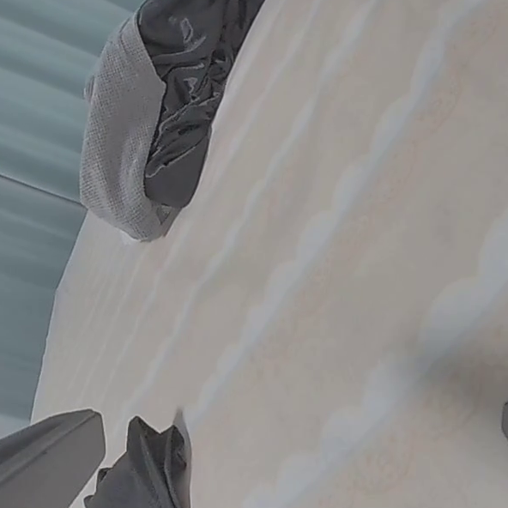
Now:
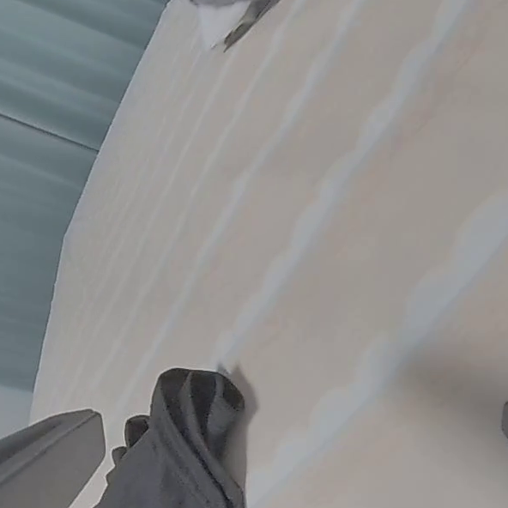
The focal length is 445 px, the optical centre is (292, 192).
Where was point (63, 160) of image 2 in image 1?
[54, 214]
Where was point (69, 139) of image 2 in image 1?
[60, 196]
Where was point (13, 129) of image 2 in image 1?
[8, 186]
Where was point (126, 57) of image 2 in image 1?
hidden
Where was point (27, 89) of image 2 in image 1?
[20, 151]
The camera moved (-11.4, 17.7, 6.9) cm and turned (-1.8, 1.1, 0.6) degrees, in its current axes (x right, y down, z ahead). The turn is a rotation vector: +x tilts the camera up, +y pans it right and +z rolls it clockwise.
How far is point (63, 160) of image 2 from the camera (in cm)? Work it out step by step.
In image 1: (54, 214)
Lens distortion: too large to triangulate
Depth ≈ 161.0 cm
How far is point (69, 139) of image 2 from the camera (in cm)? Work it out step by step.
In image 1: (60, 196)
Lens distortion: too large to triangulate
Depth ≈ 158.0 cm
